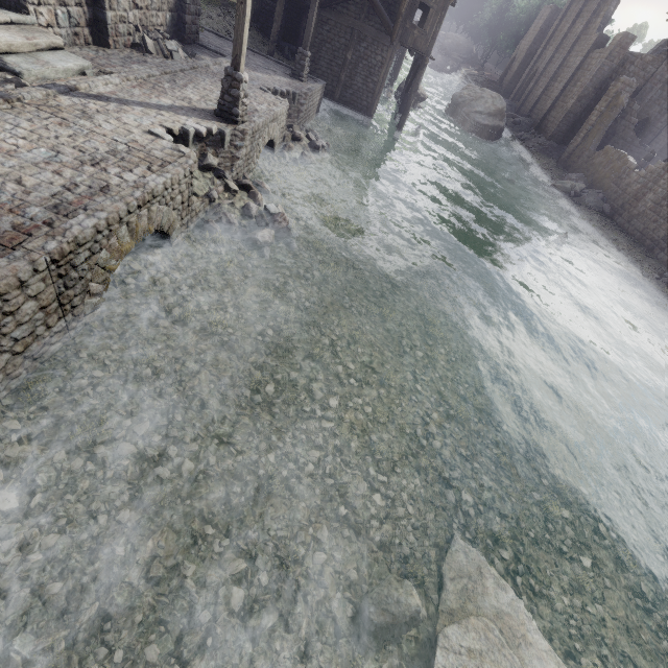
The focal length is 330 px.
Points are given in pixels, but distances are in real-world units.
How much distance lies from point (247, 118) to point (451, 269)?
359 inches

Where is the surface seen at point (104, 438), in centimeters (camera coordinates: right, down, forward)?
(-336, 154, 490)

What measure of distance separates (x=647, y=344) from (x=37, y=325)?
66.4 feet

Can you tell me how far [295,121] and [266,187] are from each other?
676 cm

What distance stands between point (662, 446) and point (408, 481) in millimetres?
9328

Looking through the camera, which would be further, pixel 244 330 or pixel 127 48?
pixel 127 48

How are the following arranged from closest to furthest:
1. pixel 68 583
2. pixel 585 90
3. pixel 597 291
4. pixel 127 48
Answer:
pixel 68 583
pixel 127 48
pixel 597 291
pixel 585 90

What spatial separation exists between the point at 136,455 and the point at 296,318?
4410 mm

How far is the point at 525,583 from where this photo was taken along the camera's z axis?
5.99 meters

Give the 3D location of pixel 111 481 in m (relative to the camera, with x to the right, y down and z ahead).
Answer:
(-3.11, 2.06, 4.66)

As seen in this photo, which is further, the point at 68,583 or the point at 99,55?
the point at 99,55

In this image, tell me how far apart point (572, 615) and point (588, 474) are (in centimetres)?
359

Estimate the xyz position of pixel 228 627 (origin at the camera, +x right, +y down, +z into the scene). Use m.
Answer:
(-1.33, 3.68, 4.18)

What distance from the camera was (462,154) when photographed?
28016 mm

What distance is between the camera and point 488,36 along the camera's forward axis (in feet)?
208

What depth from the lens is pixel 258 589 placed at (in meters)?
4.54

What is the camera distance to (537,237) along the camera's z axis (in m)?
20.1

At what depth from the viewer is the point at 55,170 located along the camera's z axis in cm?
596

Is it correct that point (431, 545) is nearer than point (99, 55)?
Yes

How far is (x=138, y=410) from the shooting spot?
5.40 metres

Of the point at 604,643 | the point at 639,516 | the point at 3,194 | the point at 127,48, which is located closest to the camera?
the point at 3,194

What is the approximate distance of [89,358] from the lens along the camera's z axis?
559 centimetres

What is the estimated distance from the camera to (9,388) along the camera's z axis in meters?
4.79
